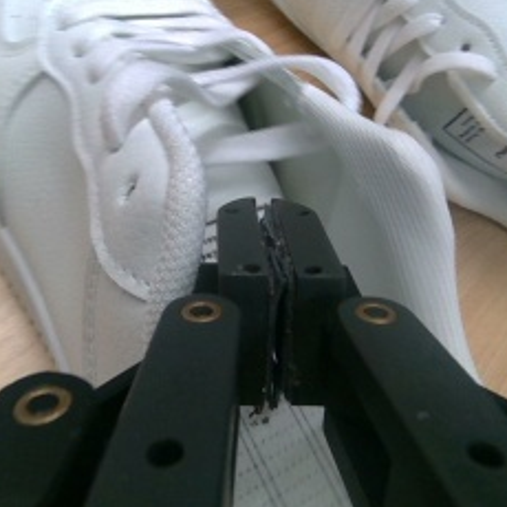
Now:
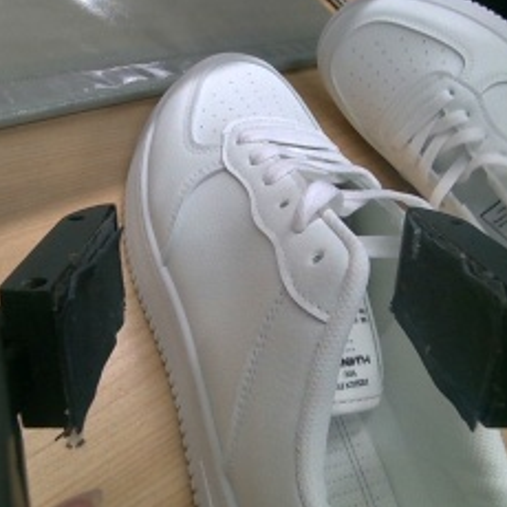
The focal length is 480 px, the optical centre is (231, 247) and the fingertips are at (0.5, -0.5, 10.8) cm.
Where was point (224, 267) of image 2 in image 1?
[61, 220]
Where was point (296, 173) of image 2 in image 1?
[136, 56]
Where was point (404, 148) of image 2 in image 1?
[344, 50]
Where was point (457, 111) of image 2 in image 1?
out of view
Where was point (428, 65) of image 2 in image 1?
out of view
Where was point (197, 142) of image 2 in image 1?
[9, 40]
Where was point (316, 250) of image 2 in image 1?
[129, 176]
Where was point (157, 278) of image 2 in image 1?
[1, 245]
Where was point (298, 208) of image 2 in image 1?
[105, 112]
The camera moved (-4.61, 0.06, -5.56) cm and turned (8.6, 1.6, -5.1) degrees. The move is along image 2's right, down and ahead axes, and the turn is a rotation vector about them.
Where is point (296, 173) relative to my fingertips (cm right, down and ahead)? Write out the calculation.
Same point in image 1: (136, 56)
Lens distortion: small
With the camera's turn undone = (136, 56) rotated by (-8.6, -1.6, 5.1) degrees = (140, 127)
Parallax in x = 140 − 296 = -156 px
Pixels from centre = 140 − 231 = -91 px
Depth = (focal length × move right − pixels from centre × move ahead) ÷ parallax = (480 × (-4.61) − (-91) × (-5.56)) ÷ (-156) = (-2212.8 − 505.96) ÷ (-156) = -2718.76 ÷ (-156) = 17.4 cm
Right of the camera = (x − centre x) × depth ÷ focal length = (296 − 231) × 17.4 ÷ 480 = 2.4 cm
Down from the camera = (y − centre y) × depth ÷ focal length = (173 − 247) × 17.4 ÷ 480 = -2.7 cm
Offset = (right, down, depth) − fingertips = (2.4, -2.7, 17.4) − (0.5, -0.5, 10.8) = (1.9, -2.2, 6.6) cm
If I closed now, would that point be between the fingertips? no
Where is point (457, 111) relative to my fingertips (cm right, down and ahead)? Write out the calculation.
Same point in image 1: out of view, so can't triangulate
Depth ≈ 27.1 cm
Right of the camera = (x − centre x) × depth ÷ focal length = (457 − 231) × 27.1 ÷ 480 = 12.8 cm
Down from the camera = (y − centre y) × depth ÷ focal length = (111 − 247) × 27.1 ÷ 480 = -7.7 cm
Offset = (right, down, depth) − fingertips = (12.8, -7.7, 27.1) − (0.5, -0.5, 10.8) = (12.3, -7.2, 16.3) cm
If I closed now, would that point be between the fingertips? no
